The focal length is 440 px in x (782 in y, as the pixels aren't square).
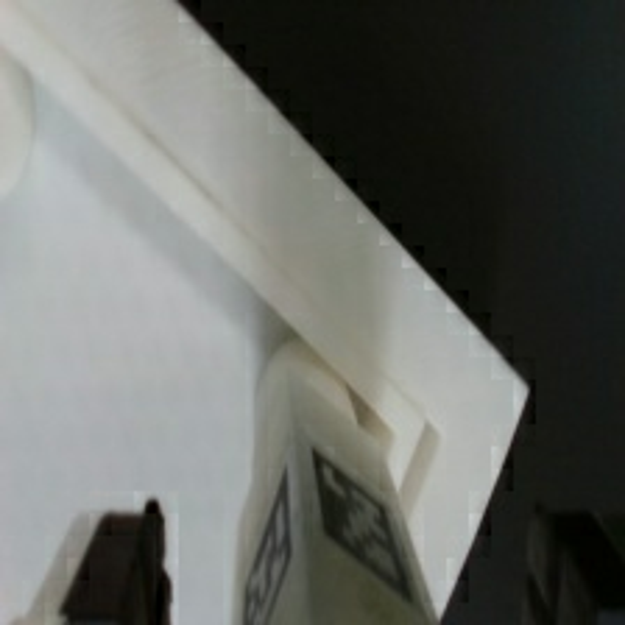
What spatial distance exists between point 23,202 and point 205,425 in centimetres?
6.7

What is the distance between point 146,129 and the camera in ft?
0.364

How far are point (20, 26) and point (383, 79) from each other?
0.327ft

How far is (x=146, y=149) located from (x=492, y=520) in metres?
0.139

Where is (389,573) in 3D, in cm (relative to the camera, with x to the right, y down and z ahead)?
(1.3, 2.8, 8.2)

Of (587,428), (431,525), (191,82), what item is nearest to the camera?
(191,82)

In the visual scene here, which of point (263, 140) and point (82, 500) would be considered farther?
point (82, 500)

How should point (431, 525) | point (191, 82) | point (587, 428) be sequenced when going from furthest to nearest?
1. point (587, 428)
2. point (431, 525)
3. point (191, 82)

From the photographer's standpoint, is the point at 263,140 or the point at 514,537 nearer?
the point at 263,140

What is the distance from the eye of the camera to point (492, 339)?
15.6cm

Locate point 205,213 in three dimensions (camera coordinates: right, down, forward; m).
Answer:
(-0.029, -0.014, 0.115)

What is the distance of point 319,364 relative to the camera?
0.132 metres

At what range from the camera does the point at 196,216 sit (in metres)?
0.115

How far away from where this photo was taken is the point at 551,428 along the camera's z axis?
16.3cm

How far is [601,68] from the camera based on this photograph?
14.8 centimetres

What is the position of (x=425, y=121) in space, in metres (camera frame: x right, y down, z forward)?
(0.036, -0.034, 0.145)

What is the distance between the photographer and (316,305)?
12.0 centimetres

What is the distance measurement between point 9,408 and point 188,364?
0.187 ft

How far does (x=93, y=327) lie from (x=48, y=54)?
5.2 centimetres

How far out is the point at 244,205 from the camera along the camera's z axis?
0.378 feet

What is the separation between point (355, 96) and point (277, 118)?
0.038 meters

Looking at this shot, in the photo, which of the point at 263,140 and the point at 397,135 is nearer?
the point at 263,140

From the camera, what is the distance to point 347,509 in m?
0.089
